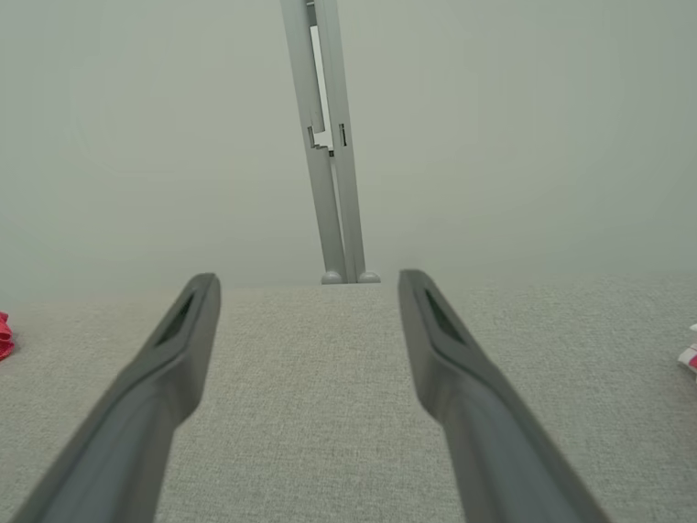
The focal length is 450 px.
> I'd like to know the distance between the spot at (258, 359) and the spot at (476, 0). Answer in centimetres. Use a full sentence.
A string stretched from the spot at (258, 359) to the spot at (476, 0) would measure 56.0 cm.
> How much farther away does the spot at (14, 234) sit than the spot at (258, 359)? Answer in centimetres. Use a full sentence.
The spot at (14, 234) is more remote from the camera than the spot at (258, 359) by 51.3 cm.
> Of the spot at (476, 0) and the spot at (292, 290), which has the smaller depth? Use a full sentence.
From the camera's viewpoint, the closer of the spot at (476, 0) and the spot at (292, 290) is the spot at (292, 290).
> Estimate how far from the lens the spot at (416, 120) is. Answer in centimetres. Use a full sentence.
Seen from the camera, the spot at (416, 120) lies at a depth of 69.8 cm.
